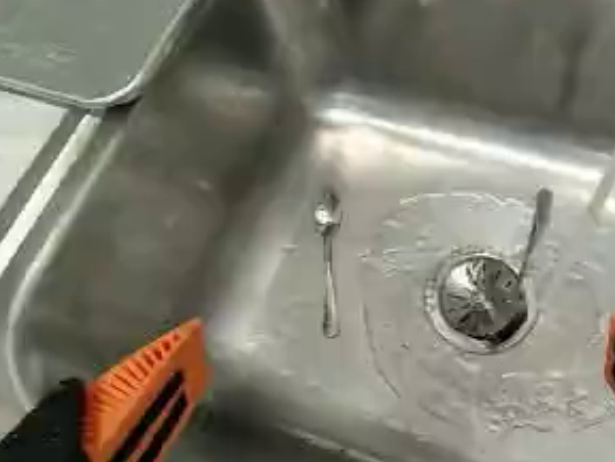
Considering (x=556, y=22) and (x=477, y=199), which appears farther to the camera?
(x=477, y=199)

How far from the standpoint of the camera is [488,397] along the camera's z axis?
45.8 cm

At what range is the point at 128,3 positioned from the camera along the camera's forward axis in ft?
1.388

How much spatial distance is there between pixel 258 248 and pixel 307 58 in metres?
0.200

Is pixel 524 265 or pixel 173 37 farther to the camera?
pixel 524 265

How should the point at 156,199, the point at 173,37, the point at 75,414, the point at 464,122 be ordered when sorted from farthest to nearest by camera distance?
the point at 464,122, the point at 156,199, the point at 173,37, the point at 75,414

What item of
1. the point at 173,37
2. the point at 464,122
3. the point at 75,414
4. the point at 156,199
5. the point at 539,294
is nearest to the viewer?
the point at 75,414

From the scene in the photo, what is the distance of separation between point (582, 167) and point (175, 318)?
16.65 inches

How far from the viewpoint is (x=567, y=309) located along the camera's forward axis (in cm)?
46.3

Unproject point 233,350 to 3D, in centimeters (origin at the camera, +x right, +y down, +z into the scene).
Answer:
(-6.9, 11.6, 51.9)

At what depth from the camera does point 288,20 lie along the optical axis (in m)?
0.475

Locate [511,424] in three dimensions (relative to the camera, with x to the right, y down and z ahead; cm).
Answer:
(18.5, 17.8, 44.3)

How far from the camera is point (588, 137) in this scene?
46.2cm

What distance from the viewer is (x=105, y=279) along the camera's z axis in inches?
15.68

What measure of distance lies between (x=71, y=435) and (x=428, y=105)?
0.471 metres

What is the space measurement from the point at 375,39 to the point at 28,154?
0.303 meters

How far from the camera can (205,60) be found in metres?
0.419

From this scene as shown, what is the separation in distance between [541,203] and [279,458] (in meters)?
0.345

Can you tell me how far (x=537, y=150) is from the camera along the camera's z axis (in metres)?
0.498

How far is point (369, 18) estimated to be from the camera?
1.539 feet

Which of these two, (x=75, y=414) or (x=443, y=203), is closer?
(x=75, y=414)

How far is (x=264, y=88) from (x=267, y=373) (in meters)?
0.273

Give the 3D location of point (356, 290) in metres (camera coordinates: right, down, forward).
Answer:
(0.051, 0.062, 0.524)
